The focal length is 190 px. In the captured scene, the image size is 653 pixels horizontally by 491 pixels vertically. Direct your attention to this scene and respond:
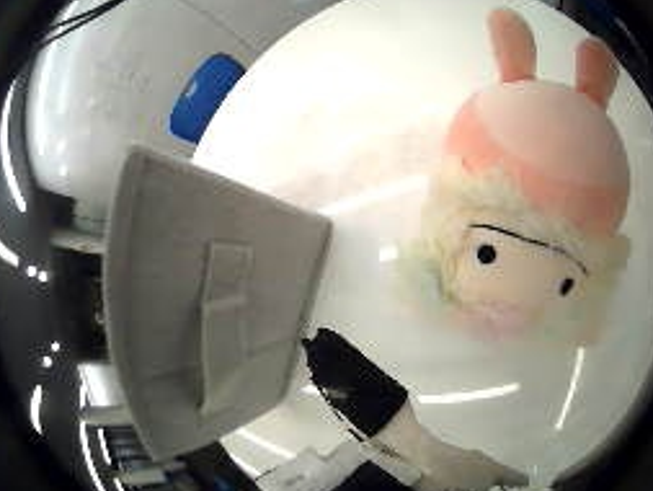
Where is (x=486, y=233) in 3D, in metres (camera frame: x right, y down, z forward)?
(0.062, -0.004, 0.060)

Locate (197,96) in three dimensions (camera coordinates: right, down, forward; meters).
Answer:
(-0.610, -0.674, 0.635)

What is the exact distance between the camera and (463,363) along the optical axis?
10.9 centimetres

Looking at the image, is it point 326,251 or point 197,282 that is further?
point 326,251

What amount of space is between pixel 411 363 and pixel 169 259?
0.17m

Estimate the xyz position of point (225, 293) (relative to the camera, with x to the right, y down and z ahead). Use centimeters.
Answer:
(-5.5, 2.7, 9.9)

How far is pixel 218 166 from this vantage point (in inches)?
13.23

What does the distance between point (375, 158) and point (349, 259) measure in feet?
0.31

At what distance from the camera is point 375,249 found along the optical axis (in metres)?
0.16

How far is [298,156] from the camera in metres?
0.22

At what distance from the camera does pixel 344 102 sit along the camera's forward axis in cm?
18.9

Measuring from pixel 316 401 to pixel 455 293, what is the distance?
0.602 ft

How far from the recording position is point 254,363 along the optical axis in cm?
13.3

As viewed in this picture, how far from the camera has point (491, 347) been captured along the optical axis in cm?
10.0

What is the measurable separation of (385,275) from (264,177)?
20.0cm

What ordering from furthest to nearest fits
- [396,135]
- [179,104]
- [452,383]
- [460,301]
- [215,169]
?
[179,104]
[215,169]
[396,135]
[452,383]
[460,301]

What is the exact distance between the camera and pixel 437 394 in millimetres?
114

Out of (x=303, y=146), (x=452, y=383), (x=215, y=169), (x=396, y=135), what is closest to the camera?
(x=452, y=383)

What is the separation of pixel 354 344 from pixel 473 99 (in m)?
0.19

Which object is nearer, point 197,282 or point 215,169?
point 197,282

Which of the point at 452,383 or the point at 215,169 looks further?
the point at 215,169

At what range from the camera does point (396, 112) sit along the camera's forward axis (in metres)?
0.15

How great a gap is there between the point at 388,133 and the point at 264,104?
253 mm
